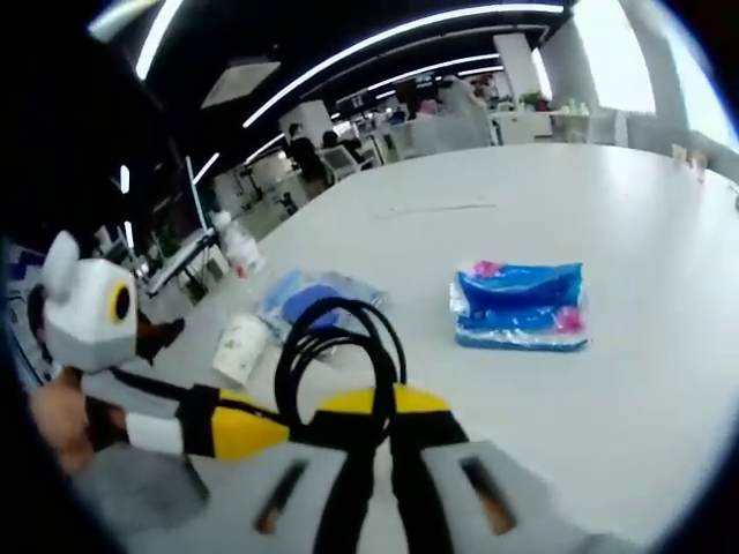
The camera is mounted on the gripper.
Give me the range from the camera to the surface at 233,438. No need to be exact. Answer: Approx. 9 cm.
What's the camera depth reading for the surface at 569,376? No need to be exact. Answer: Approx. 14 cm.
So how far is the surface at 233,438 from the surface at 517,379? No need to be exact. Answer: Approx. 20 cm.
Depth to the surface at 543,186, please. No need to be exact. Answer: Approx. 39 cm.
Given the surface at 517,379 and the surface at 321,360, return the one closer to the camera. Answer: The surface at 517,379.
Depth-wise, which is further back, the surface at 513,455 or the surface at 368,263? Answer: The surface at 368,263.
